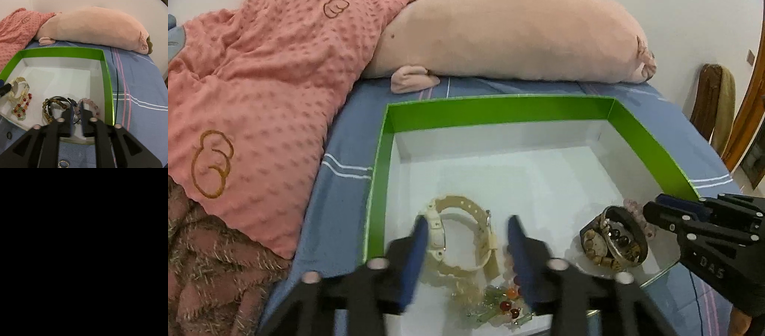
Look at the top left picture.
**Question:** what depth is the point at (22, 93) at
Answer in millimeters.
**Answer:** 154 mm

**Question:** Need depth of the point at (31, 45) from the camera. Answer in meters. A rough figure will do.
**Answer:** 0.34 m

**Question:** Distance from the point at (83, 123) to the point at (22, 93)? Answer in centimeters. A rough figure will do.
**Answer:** 17 cm

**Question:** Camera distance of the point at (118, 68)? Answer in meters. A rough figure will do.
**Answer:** 0.27 m

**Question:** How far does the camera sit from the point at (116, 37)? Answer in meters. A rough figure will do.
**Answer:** 0.29 m

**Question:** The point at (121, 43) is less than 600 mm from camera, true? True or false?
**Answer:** true

